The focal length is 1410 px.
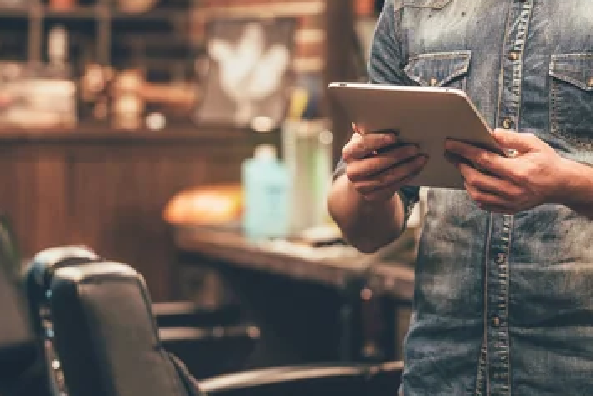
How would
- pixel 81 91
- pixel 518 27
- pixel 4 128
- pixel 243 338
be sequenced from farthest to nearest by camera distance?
pixel 81 91, pixel 4 128, pixel 243 338, pixel 518 27

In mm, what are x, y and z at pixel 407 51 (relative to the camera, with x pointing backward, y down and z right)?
(-1882, -196, 149)

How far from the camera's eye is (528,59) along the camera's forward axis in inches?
67.6

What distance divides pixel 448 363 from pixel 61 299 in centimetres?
62

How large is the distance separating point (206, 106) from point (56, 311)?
2.40 meters

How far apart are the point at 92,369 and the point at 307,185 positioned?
6.46 ft

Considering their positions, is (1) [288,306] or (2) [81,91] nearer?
(1) [288,306]

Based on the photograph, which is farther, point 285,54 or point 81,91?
point 81,91

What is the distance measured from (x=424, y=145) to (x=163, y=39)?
4712mm

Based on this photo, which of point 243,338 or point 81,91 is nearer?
point 243,338

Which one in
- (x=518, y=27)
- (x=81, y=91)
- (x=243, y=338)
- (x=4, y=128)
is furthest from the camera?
(x=81, y=91)

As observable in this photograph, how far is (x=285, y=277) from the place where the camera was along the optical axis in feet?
12.7

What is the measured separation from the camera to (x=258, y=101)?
14.2ft

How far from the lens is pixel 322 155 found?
3.93 meters

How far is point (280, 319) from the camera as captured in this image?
156 inches

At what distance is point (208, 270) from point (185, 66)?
2209 millimetres

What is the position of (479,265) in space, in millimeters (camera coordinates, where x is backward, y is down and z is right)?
(-1735, 84, 226)

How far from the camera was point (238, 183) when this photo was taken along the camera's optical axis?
4.39 metres

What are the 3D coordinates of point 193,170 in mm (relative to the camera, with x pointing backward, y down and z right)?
(-4346, -85, -315)

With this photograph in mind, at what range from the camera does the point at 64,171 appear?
4.27 metres

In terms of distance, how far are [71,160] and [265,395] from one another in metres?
1.99

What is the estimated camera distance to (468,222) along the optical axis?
176 centimetres

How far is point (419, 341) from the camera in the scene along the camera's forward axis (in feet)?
5.89
